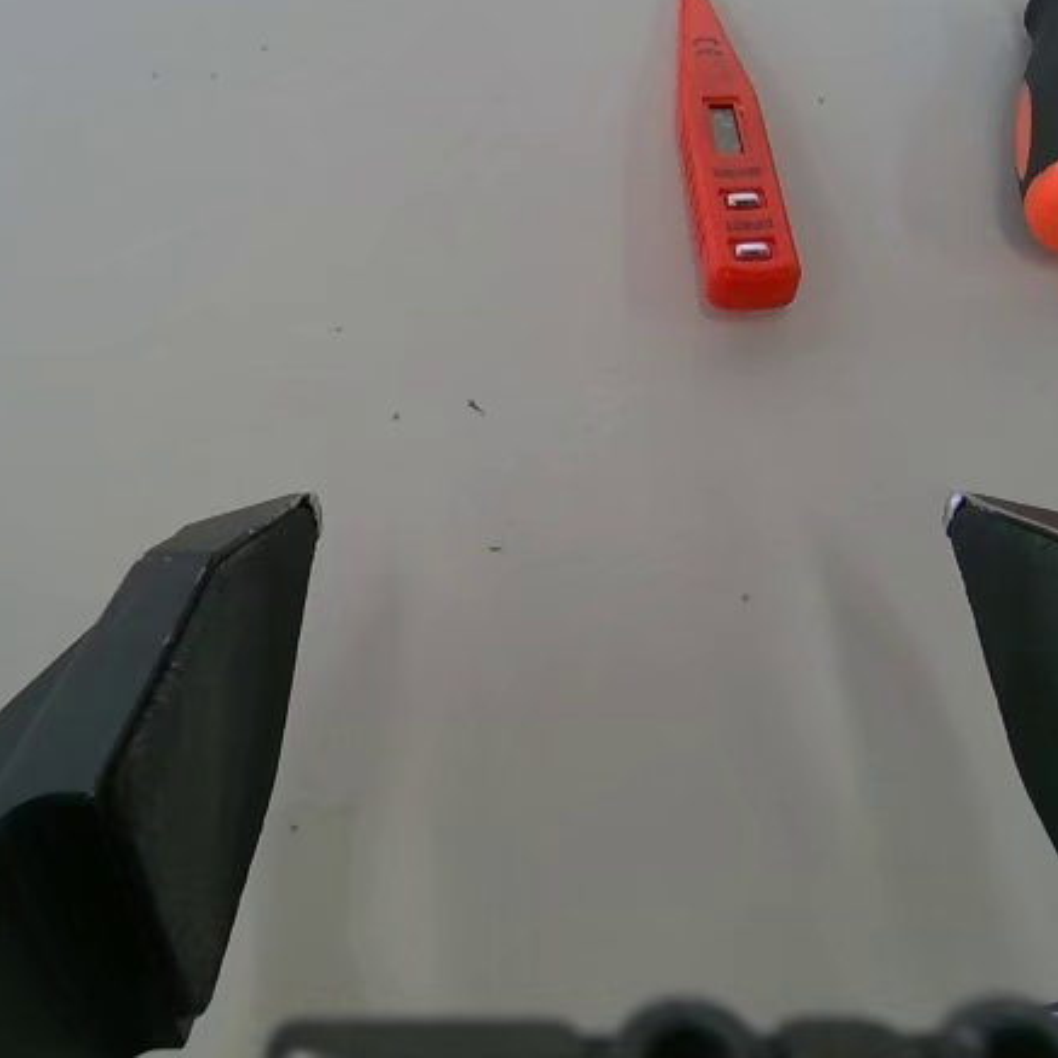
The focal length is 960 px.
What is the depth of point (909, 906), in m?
0.129
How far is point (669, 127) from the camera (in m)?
0.200
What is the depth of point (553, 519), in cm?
15.8
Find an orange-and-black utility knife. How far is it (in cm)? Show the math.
Position in the image: (749, 265)
Edge pixels: (680, 139), (763, 124)
Span in pixels = sqrt((763 - 680)^2 + (139 - 124)^2) = 84 px
Real span ≈ 1.6 cm
Distance = focal length * real span / span in pixels = 960 * 1.6 / 84 = 18.3 cm
